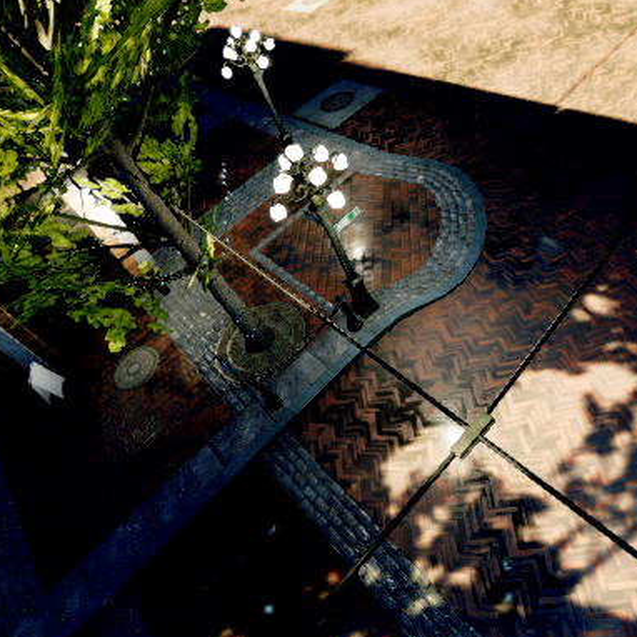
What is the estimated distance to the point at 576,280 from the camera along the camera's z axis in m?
8.82

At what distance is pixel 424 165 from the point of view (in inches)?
473

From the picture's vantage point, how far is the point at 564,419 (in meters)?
7.55

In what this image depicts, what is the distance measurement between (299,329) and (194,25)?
550 centimetres

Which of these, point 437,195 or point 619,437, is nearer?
point 619,437

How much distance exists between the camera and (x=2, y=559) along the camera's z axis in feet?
31.2

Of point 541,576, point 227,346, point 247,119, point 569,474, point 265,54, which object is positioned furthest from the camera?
point 265,54

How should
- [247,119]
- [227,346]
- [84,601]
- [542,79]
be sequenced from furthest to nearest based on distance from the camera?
[247,119] → [542,79] → [227,346] → [84,601]

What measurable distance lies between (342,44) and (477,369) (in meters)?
14.1

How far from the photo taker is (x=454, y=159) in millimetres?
11893

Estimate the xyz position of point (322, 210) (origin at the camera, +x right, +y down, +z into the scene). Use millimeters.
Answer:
(83, -1661, 7974)

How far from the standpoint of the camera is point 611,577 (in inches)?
249

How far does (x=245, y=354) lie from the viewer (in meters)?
10.3

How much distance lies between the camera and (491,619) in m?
6.55

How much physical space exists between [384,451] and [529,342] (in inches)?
113

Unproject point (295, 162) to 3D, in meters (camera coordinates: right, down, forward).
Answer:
(-0.30, -2.26, 7.47)

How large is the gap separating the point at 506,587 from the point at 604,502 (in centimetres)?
162

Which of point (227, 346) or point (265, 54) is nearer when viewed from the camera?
point (227, 346)

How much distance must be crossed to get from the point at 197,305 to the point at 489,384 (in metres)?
6.36

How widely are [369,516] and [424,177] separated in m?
7.39

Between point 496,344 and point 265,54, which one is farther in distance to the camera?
point 265,54

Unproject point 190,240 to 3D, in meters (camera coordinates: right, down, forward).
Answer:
(-1.96, -1.25, 8.38)

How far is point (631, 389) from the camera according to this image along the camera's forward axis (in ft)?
24.4
